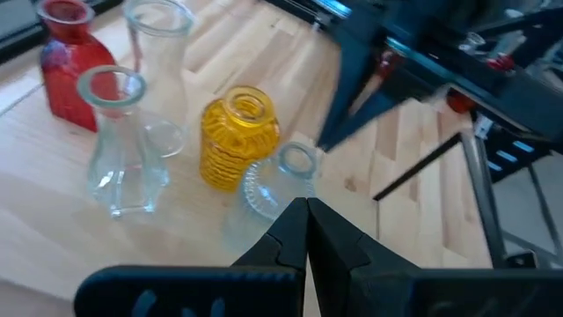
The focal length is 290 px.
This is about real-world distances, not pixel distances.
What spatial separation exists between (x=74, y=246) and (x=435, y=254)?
42.0cm

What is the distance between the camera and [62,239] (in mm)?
226

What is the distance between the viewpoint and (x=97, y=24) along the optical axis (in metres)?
0.442

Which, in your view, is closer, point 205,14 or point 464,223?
point 464,223

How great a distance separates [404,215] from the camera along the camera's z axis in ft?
1.373

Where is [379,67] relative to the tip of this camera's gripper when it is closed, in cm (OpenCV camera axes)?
(5.1, -7.8, 7.0)

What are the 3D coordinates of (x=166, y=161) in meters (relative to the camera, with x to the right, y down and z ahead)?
(-0.122, 0.000, 0.298)

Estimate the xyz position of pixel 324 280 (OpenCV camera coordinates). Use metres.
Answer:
(0.011, 0.032, 0.078)

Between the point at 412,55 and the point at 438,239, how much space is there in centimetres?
34.5

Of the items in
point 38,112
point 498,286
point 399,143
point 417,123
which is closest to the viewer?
point 498,286

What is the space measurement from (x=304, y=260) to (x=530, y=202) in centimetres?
265.6

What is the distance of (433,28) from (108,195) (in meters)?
0.281

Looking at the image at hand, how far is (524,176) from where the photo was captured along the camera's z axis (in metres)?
2.195

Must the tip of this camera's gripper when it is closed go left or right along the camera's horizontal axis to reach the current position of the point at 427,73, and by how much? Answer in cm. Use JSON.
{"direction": "right", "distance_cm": 6.9}

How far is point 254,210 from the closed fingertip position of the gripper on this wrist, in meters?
0.102

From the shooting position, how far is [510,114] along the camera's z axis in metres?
0.139

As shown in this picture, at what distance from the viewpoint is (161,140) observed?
1.017 ft

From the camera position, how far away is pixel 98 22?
44.5cm

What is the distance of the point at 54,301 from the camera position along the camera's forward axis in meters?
0.204

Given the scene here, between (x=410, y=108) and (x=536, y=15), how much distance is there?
10.58 inches

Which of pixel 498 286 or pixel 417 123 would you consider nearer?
pixel 498 286

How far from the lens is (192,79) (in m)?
0.439

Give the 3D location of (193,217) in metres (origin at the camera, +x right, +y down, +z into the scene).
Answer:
(-0.085, 0.054, 0.272)

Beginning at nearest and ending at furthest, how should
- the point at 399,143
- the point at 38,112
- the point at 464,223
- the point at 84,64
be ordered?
the point at 84,64
the point at 38,112
the point at 464,223
the point at 399,143

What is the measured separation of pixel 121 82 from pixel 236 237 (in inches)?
6.45

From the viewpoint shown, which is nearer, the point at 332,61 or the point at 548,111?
the point at 548,111

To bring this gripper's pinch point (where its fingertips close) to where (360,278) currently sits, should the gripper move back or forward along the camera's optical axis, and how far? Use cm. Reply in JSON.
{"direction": "back", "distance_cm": 5.5}
